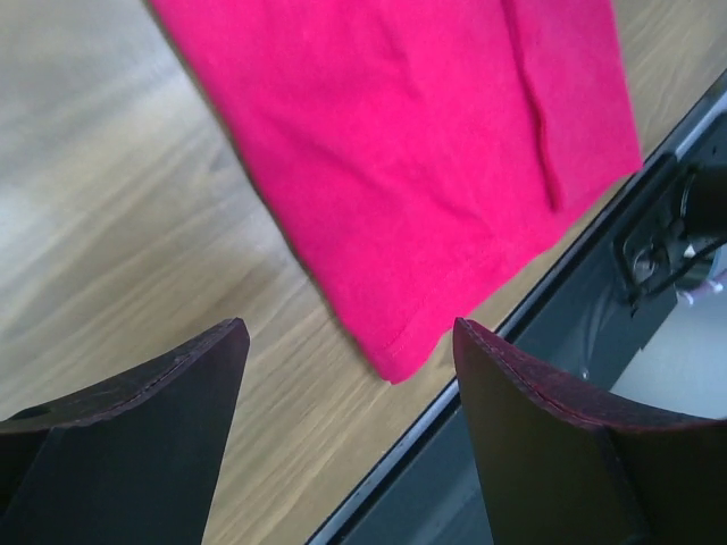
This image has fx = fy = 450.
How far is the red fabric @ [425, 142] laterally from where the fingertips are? Right 1.5 inches
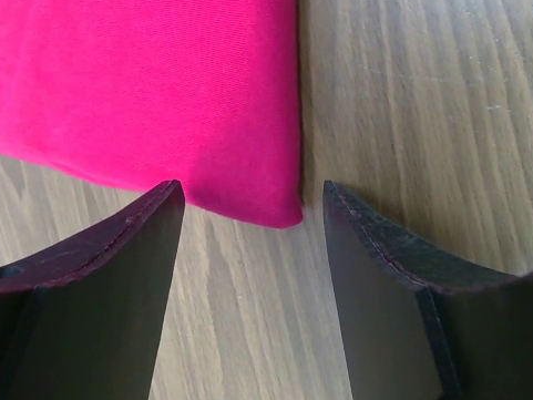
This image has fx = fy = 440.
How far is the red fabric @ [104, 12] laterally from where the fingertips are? Left 2.3 inches
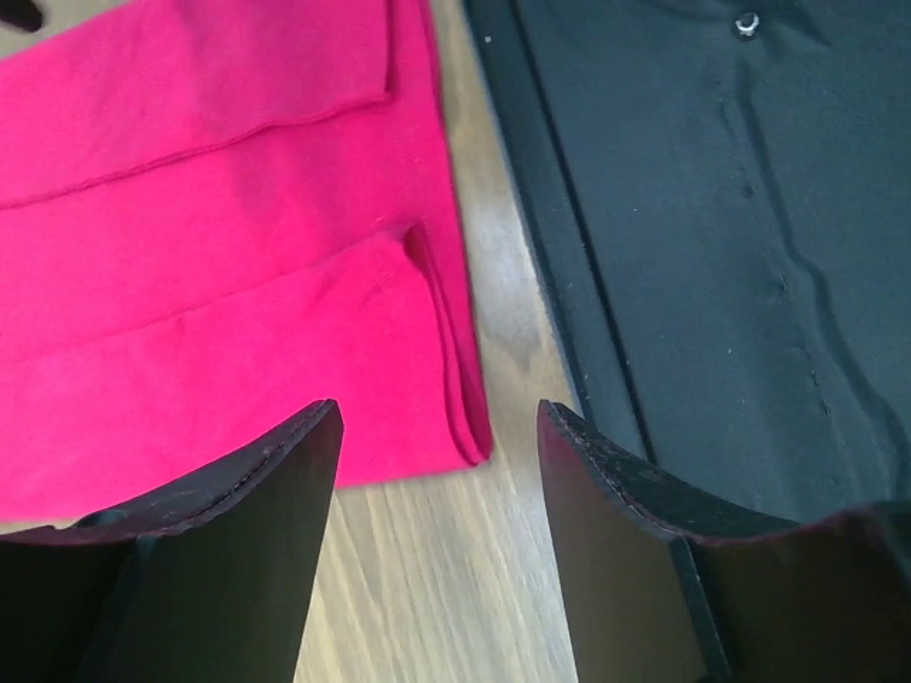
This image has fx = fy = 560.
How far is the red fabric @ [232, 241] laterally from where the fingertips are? Left 4.2 inches
